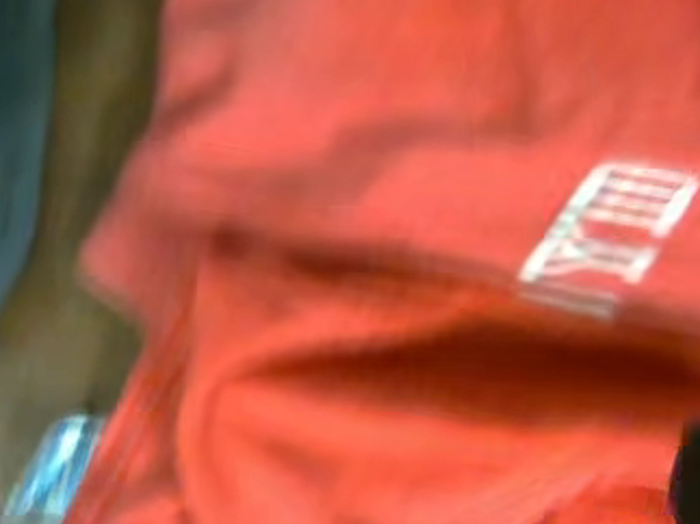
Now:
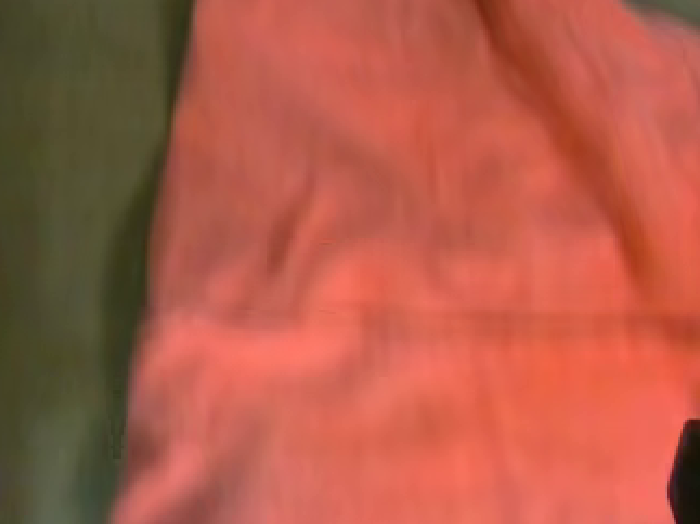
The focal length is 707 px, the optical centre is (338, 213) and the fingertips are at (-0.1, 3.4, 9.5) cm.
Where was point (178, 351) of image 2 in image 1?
out of view
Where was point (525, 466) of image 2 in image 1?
[549, 39]
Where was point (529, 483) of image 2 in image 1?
[552, 56]
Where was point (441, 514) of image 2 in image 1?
[463, 69]
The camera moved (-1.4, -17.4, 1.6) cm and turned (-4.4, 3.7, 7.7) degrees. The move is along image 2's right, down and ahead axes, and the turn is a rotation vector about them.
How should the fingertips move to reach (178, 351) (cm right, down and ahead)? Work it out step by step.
Match in image 1: out of view, so can't triangulate
Estimated depth ≈ 21.7 cm
Right of the camera = (x − centre x) × depth ÷ focal length = (178 − 338) × 21.7 ÷ 707 = -4.9 cm
Down from the camera = (y − centre y) × depth ÷ focal length = (351 − 213) × 21.7 ÷ 707 = 4.2 cm
From the fingertips = (right, down, depth) − fingertips = (-4.9, 4.2, 21.7) − (-0.1, 3.4, 9.5) = (-4.8, 0.8, 12.2) cm
Would closing now pinch that exact spot? no
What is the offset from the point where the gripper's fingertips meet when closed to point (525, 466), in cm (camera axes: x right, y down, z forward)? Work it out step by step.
Match in image 1: (549, 39)
Lens distortion: small
Without the rotation = (549, 39) rotated by (4.4, -3.7, -7.7) degrees = (476, -40)
Parallax in y = -40 − 466 = -506 px
Pixels from centre = -40 − 213 = -253 px
Depth = (focal length × move down − pixels from centre × move ahead) ÷ parallax = (707 × (-17.4) − (-253) × 1.6) ÷ (-506) = (-12301.8 − (-404.8)) ÷ (-506) = -11897 ÷ (-506) = 23.5 cm
Right of the camera = (x − centre x) × depth ÷ focal length = (525 − 338) × 23.5 ÷ 707 = 6.2 cm
Down from the camera = (y − centre y) × depth ÷ focal length = (466 − 213) × 23.5 ÷ 707 = 8.4 cm
From the fingertips = (right, down, depth) − fingertips = (6.2, 8.4, 23.5) − (-0.1, 3.4, 9.5) = (6.3, 5.0, 14.0) cm
Would closing now pinch that exact spot? no
